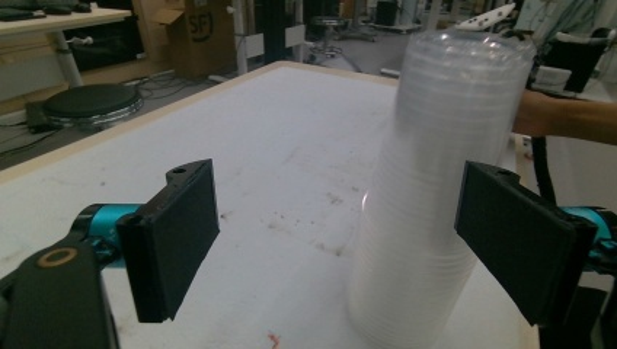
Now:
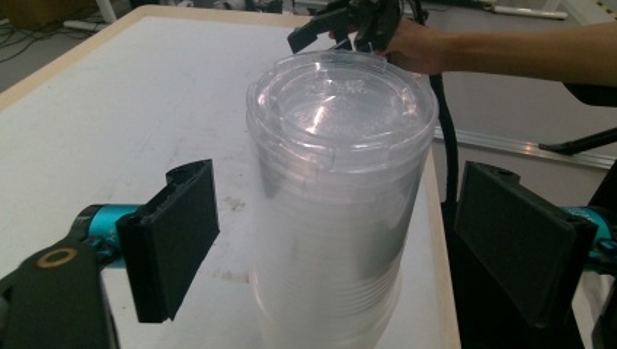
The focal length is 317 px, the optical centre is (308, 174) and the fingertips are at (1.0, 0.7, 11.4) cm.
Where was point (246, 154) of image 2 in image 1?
[350, 166]
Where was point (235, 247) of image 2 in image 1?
[329, 228]
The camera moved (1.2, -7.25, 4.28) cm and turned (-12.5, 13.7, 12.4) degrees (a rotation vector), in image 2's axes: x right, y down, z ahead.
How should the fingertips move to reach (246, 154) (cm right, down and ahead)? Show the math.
Same point in image 1: (350, 166)
Lens distortion: small
Corrected for the turn = (350, 166) rotated by (12.5, -13.7, -12.4) degrees = (264, 95)
Shift in y = 95 - 154 = -59 px
Pixels from centre = 95 - 174 = -79 px
Depth = (focal length * move down - pixels from centre * move ahead) / shift = (317 * (-7.25) - (-79) * 4.28) / (-59) = (-2298.25 - (-338.12)) / (-59) = -1960.13 / (-59) = 33.2 cm
Right of the camera = (x - centre x) * depth / focal length = (246 - 308) * 33.2 / 317 = -6.5 cm
Down from the camera = (y - centre y) * depth / focal length = (154 - 174) * 33.2 / 317 = -2.1 cm
Offset = (right, down, depth) - fingertips = (-6.5, -2.1, 33.2) - (1.0, 0.7, 11.4) = (-7.5, -2.8, 21.8) cm
Between the fingers? no
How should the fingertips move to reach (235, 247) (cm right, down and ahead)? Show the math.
Same point in image 1: (329, 228)
Lens distortion: small
Corrected for the turn = (329, 228) rotated by (12.5, -13.7, -12.4) degrees = (257, 161)
Shift in y = 161 - 247 = -86 px
Pixels from centre = 161 - 174 = -13 px
Depth = (focal length * move down - pixels from centre * move ahead) / shift = (317 * (-7.25) - (-13) * 4.28) / (-86) = (-2298.25 - (-55.64)) / (-86) = -2242.61 / (-86) = 26.1 cm
Right of the camera: about -6.1 cm
Down from the camera: about 6.1 cm
Offset = (right, down, depth) - fingertips = (-6.1, 6.1, 26.1) - (1.0, 0.7, 11.4) = (-7.1, 5.4, 14.7) cm
Between the fingers? no
